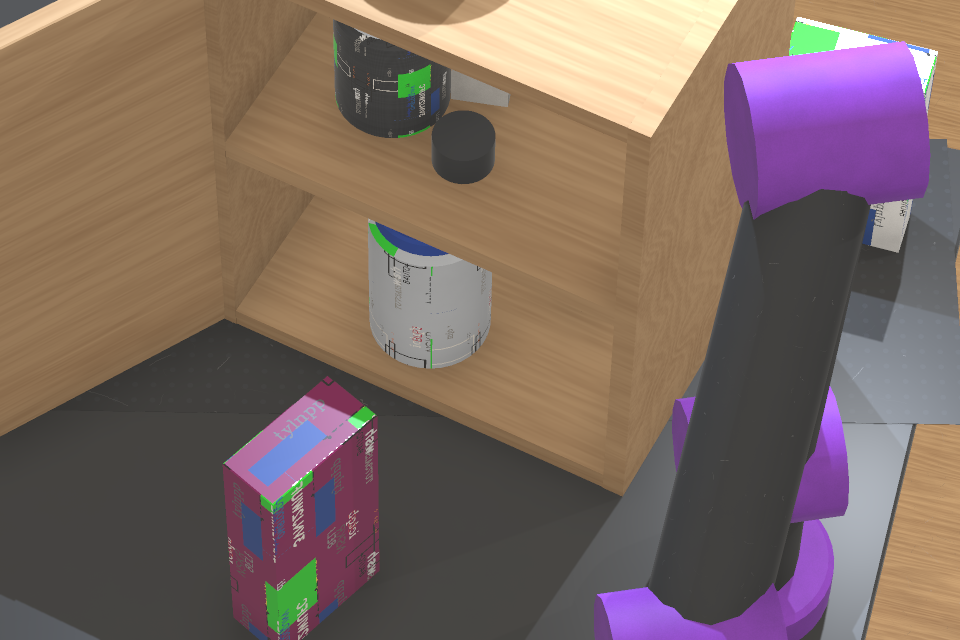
**Depth of the cylinder seen at column 463, row 147 from the viewer? Use a full sentence.**
Seen from the camera, the cylinder seen at column 463, row 147 lies at a depth of 8.4 ft.

**how far apart the spot at pixel column 538, row 540 and the box seen at column 303, row 513
Use a full sentence.**
The distance separating the spot at pixel column 538, row 540 and the box seen at column 303, row 513 is roughly 0.7 ft.

**Could you estimate how far the spot at pixel column 538, row 540 is from the camera? Use a full sentence.**
Relative to the camera, the spot at pixel column 538, row 540 sits at a depth of 8.8 ft.

**Can you measure the cylinder seen at column 463, row 147 to the spot at pixel column 794, row 557? Use a full sentence.**
The estimated distance from the spot at pixel column 794, row 557 to the cylinder seen at column 463, row 147 is 1.1 ft.

